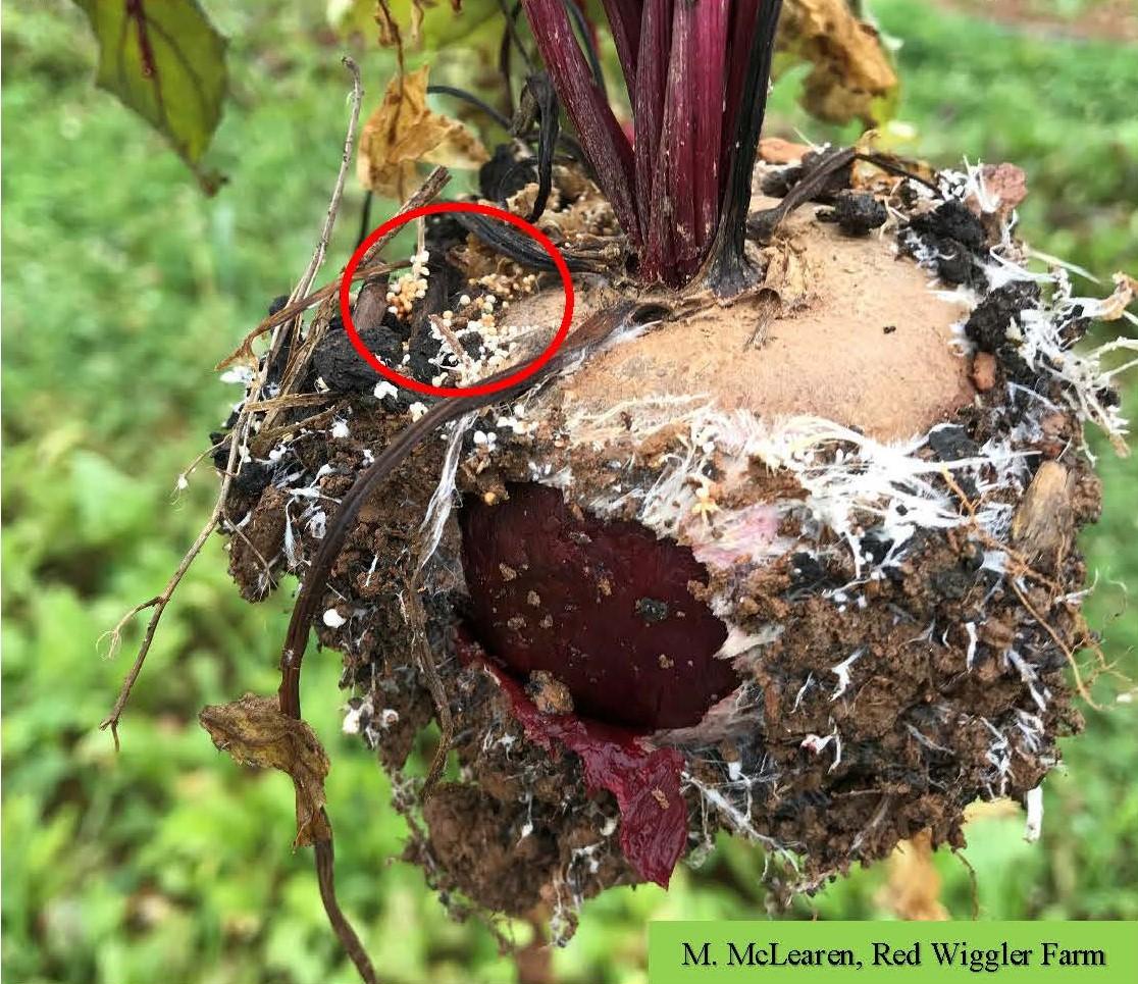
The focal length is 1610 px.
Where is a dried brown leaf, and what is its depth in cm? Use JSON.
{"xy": [275, 751], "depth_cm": 21.3}
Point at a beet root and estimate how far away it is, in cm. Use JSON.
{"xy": [720, 570], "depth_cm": 20.6}
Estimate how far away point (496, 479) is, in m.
0.211
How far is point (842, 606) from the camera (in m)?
0.204
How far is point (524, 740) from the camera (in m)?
0.229
